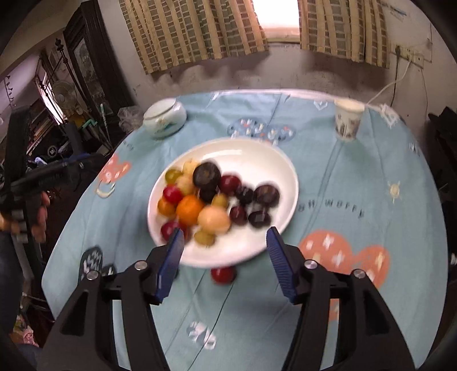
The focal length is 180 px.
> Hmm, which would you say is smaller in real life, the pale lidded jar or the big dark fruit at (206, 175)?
big dark fruit
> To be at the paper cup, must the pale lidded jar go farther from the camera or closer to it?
closer
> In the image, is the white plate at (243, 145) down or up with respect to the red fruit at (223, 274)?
up
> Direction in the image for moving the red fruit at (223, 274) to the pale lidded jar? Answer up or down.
up
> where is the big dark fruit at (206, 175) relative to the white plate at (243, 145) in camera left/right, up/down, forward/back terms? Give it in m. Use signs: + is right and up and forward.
[-0.064, -0.063, -0.077]
